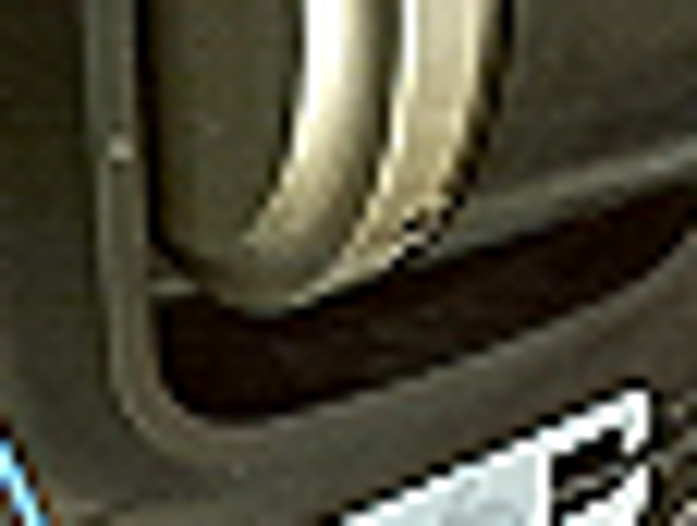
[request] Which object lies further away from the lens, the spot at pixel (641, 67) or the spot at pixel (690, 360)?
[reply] spot at pixel (690, 360)
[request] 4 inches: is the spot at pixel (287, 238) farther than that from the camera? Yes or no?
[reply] yes
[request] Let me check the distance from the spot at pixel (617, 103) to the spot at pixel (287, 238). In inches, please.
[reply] 2.5
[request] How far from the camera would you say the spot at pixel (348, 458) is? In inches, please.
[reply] 11.9
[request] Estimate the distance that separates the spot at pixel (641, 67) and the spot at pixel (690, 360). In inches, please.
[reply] 8.6
